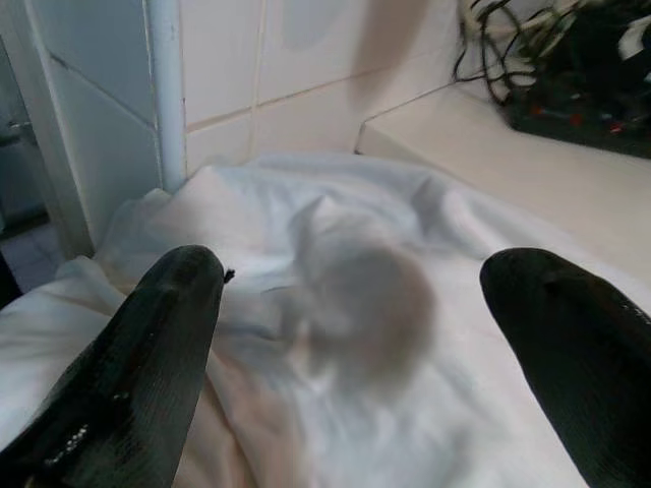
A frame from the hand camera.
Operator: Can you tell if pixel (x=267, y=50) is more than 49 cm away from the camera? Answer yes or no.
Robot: no
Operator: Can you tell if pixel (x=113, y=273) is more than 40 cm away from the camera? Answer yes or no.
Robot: no
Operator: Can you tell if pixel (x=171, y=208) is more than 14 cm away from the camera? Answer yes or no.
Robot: yes
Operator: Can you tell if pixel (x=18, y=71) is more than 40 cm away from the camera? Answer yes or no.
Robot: no
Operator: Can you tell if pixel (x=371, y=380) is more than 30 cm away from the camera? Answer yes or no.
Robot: no
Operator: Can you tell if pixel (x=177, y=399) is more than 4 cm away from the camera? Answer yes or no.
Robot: yes
